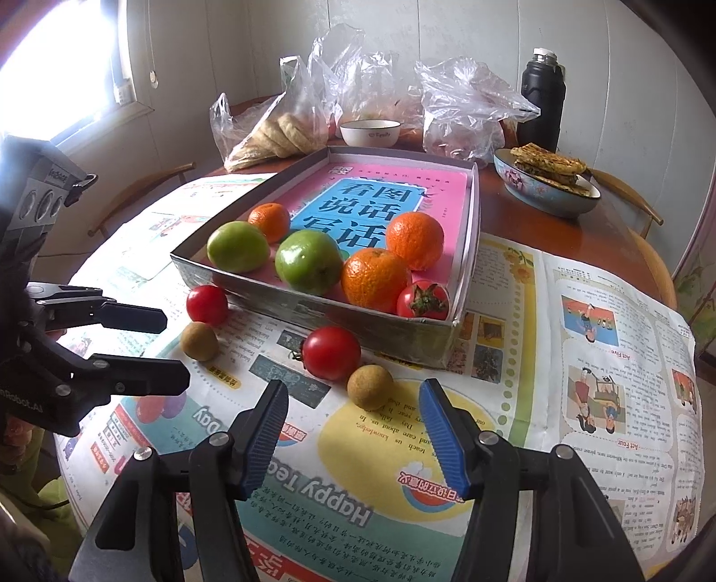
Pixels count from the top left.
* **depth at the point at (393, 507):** 104 millimeters
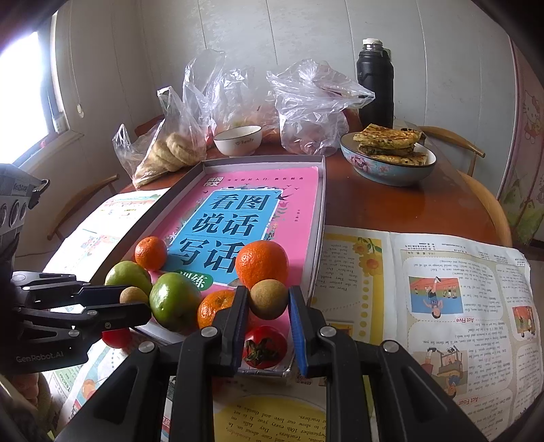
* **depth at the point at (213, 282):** 187 millimeters
